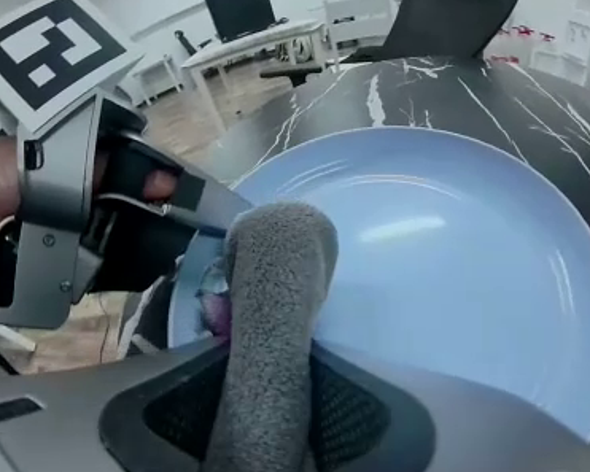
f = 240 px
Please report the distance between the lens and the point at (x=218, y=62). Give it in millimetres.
1122 mm.
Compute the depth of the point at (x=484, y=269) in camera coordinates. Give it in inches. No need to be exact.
5 in.
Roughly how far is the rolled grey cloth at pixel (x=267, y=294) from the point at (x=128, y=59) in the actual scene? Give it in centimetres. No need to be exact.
12 cm.
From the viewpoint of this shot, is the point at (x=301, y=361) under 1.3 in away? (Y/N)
N.
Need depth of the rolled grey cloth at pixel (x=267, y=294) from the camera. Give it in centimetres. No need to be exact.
9 cm.
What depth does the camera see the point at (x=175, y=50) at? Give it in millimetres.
3677 mm.
